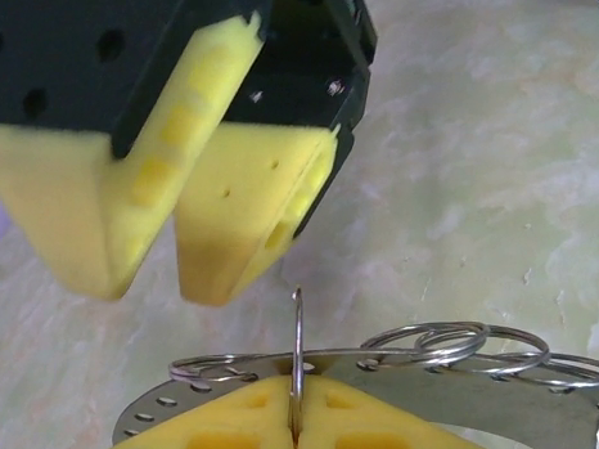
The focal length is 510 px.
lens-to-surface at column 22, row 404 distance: 376 millimeters.
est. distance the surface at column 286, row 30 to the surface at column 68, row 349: 348 millimeters.
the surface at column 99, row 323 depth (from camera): 394 millimeters.
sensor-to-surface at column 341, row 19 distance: 128 millimeters.
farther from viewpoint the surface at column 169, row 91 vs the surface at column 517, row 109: The surface at column 517, row 109.
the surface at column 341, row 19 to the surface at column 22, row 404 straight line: 381 millimeters.
